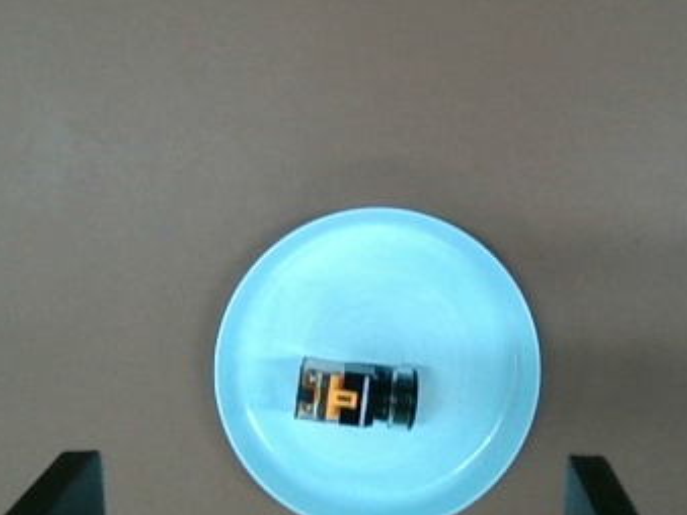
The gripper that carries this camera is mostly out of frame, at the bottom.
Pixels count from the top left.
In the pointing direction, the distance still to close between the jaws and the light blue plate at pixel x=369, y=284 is 30 cm.
